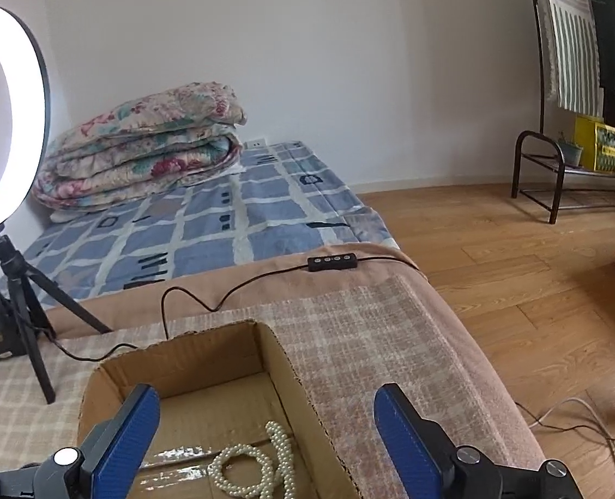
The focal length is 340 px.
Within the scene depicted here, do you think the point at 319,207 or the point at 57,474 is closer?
the point at 57,474

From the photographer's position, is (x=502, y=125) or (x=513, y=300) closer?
(x=513, y=300)

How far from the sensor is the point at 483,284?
939mm

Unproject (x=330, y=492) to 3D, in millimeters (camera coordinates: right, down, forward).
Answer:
(20, 154, 175)

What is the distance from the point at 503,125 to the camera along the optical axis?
157.1 cm

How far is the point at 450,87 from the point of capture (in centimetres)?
145.3

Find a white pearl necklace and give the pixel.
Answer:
(269, 487)

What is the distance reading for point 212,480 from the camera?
0.672 ft

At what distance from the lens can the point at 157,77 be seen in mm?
1226

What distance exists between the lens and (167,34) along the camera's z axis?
3.754 ft

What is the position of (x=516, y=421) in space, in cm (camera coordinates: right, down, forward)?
(19.1, 14.1, 22.6)

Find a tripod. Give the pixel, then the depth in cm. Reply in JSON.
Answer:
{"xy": [18, 285], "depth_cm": 27.6}

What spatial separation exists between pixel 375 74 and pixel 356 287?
133.3cm

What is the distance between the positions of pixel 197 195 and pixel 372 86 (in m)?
1.014

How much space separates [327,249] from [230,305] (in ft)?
0.589

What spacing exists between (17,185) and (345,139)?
57.04 inches

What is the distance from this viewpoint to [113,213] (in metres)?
0.889

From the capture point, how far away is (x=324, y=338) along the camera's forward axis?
0.344 m

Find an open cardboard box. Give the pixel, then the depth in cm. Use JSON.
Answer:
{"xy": [292, 404], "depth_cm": 24.0}

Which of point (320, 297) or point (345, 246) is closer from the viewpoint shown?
point (320, 297)
